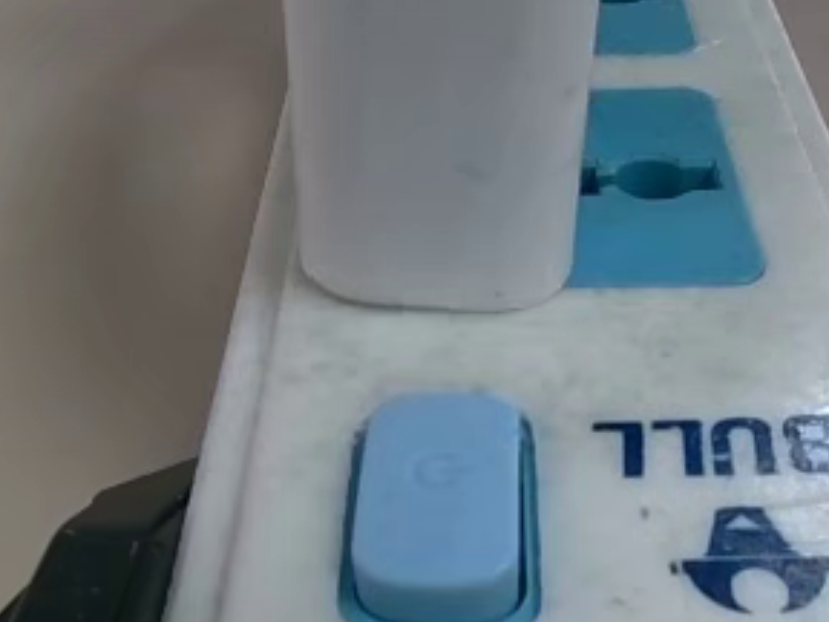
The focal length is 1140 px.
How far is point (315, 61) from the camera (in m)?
0.080
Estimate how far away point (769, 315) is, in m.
0.092
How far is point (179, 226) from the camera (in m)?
0.159
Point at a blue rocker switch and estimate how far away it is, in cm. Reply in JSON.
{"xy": [441, 508], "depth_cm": 7.5}
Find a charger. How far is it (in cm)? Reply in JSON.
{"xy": [436, 4], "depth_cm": 7.4}
